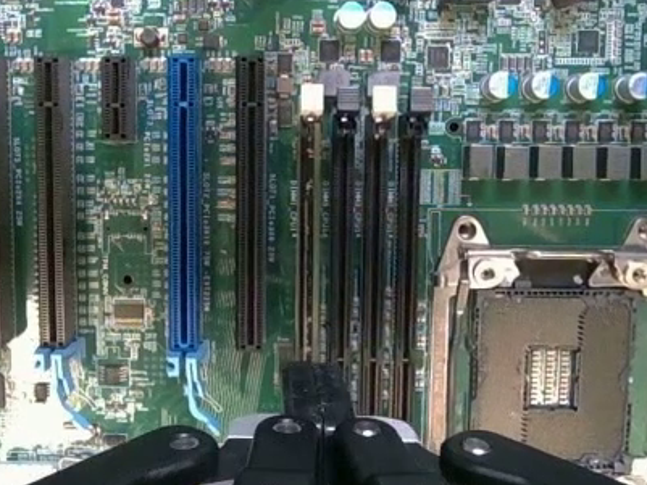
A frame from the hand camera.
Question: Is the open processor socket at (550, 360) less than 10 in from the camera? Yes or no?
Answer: yes

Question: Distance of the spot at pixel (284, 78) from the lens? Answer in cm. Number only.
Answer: 19.3

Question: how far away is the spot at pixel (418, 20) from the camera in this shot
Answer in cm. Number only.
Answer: 19.4

